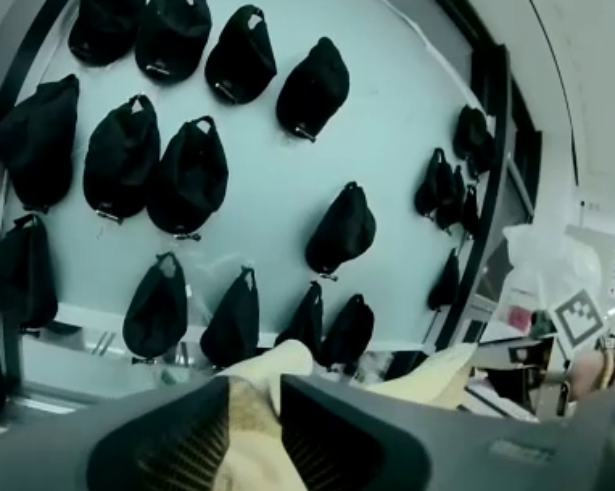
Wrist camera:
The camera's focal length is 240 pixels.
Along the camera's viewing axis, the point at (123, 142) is 32 centimetres out.
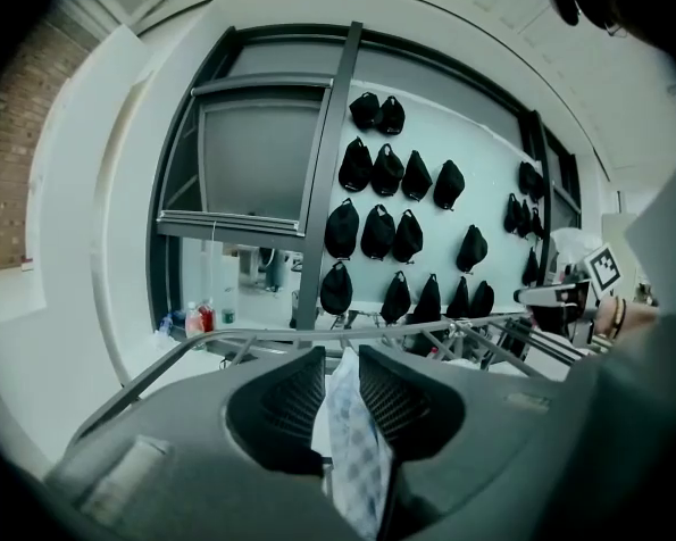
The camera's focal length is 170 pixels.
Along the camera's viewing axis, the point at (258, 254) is 93 centimetres out.
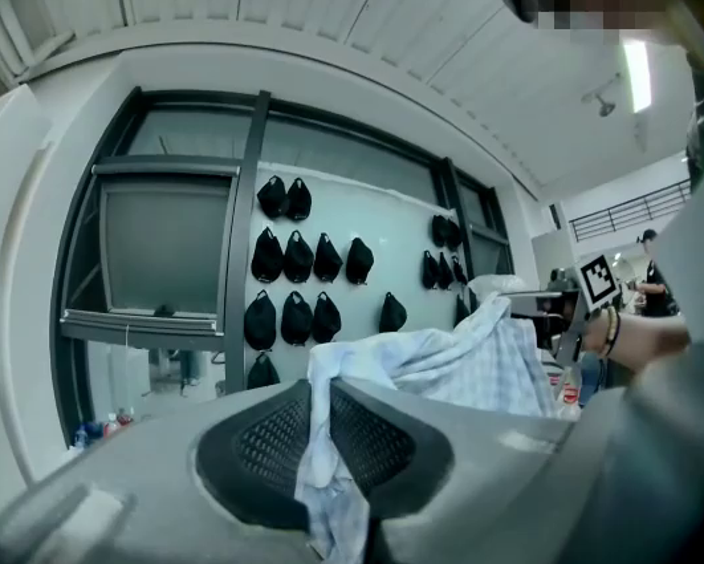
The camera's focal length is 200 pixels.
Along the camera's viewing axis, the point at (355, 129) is 136 centimetres out.
